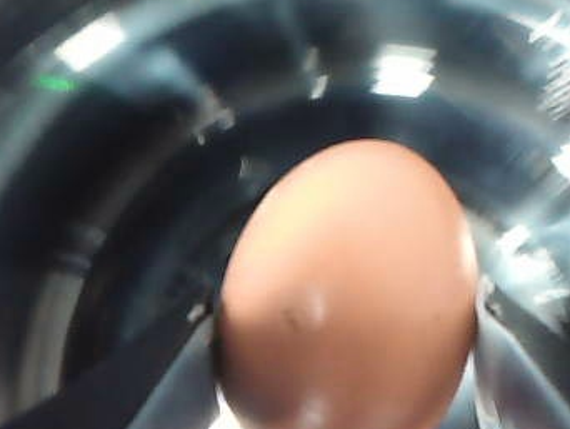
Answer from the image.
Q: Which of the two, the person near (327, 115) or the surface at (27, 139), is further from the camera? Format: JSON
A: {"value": null}
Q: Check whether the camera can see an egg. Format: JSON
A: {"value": true}
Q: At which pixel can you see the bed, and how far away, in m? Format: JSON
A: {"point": null, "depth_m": null}
